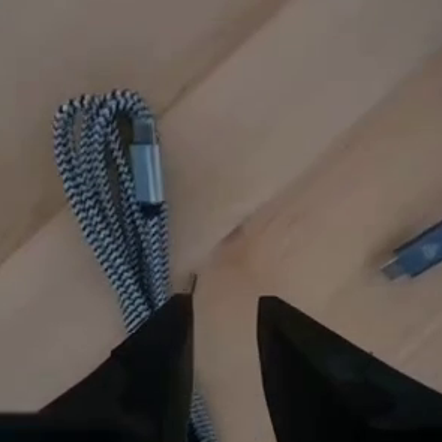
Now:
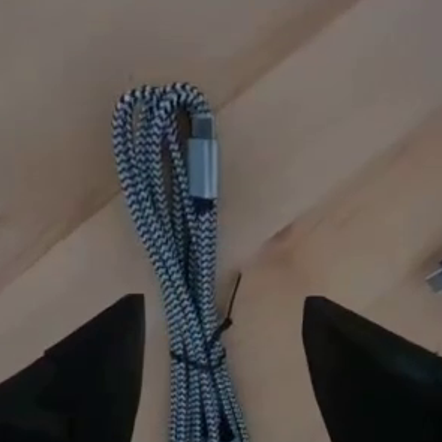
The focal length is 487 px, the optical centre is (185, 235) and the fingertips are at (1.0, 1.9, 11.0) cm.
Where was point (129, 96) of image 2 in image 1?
[68, 106]
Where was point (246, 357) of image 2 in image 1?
[206, 360]
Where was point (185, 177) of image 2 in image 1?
[130, 183]
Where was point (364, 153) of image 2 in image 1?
[310, 150]
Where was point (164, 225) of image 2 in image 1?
[113, 231]
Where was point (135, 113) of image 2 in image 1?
[76, 122]
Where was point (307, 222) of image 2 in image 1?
[259, 221]
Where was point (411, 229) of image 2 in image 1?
[362, 222]
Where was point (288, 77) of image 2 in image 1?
[231, 77]
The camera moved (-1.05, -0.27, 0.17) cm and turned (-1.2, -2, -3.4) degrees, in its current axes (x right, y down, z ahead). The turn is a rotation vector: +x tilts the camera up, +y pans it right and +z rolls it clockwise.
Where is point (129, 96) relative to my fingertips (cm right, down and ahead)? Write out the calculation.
Match in image 1: (68, 106)
Lens distortion: small
With the camera's turn undone = (68, 106) rotated by (1.2, 2, 3.4) degrees = (93, 90)
Shift in x = 93 - 129 = -36 px
Pixels from centre = 93 - 185 = -92 px
Depth = (focal length · move right - pixels from centre · move ahead) / shift = (487 · (-1.05) - (-92) · 0.17) / (-36) = (-511.35 - (-15.64)) / (-36) = -495.71 / (-36) = 13.8 cm
Right of the camera = (x - centre x) · depth / focal length = (129 - 185) · 13.8 / 487 = -1.6 cm
Down from the camera = (y - centre y) · depth / focal length = (96 - 235) · 13.8 / 487 = -3.9 cm
From the fingertips = (right, down, depth) - fingertips = (-1.6, -3.9, 13.8) - (1.0, 1.9, 11.0) = (-2.6, -5.8, 2.8) cm
Between the fingers? no
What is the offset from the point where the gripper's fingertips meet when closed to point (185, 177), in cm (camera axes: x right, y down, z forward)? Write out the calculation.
Match in image 1: (130, 183)
Lens distortion: small
With the camera's turn undone = (130, 183) rotated by (1.2, 2, 3.4) degrees = (151, 170)
Shift in x = 151 - 185 = -34 px
Pixels from centre = 151 - 185 = -34 px
Depth = (focal length · move right - pixels from centre · move ahead) / shift = (487 · (-1.05) - (-34) · 0.17) / (-34) = (-511.35 - (-5.78)) / (-34) = -505.57 / (-34) = 14.9 cm
Right of the camera = (x - centre x) · depth / focal length = (185 - 185) · 14.9 / 487 = 0.0 cm
Down from the camera = (y - centre y) · depth / focal length = (177 - 235) · 14.9 / 487 = -1.8 cm
From the fingertips = (right, down, depth) - fingertips = (0.0, -1.8, 14.9) - (1.0, 1.9, 11.0) = (-1.0, -3.7, 3.9) cm
Between the fingers? no
